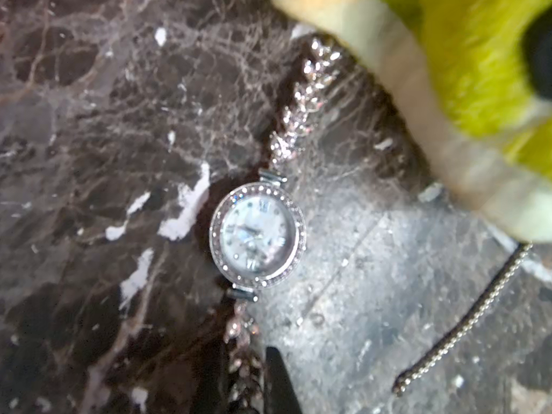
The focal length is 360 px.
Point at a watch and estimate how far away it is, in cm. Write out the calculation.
Location: (258, 234)
Edge pixels: (209, 235), (302, 253)
Span in pixels = √((302 - 209)² + (253 - 235)²) = 95 px
True span ≈ 2.6 cm
Distance from the camera = focal length × true span / span in pixels = 360 × 2.6 / 95 = 9.9 cm
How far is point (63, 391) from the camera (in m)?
0.091
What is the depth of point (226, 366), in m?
0.087
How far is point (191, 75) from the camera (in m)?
0.099
